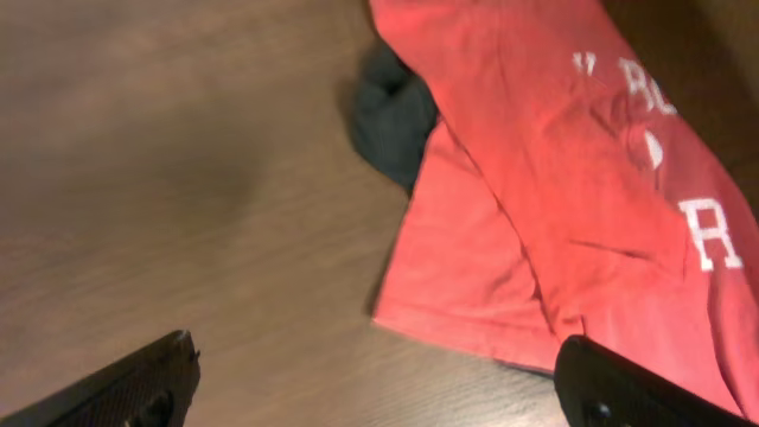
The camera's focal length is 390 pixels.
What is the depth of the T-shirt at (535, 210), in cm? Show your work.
Actual span ≈ 24.8 cm
Endpoints: (409, 210), (750, 210)
Span in pixels = 750 − 409 = 341 px
Depth = focal length × actual span / span in pixels = 390 × 24.8 / 341 = 28.4 cm
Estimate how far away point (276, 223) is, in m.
0.26
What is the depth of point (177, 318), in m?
0.24
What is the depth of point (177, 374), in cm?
8.6
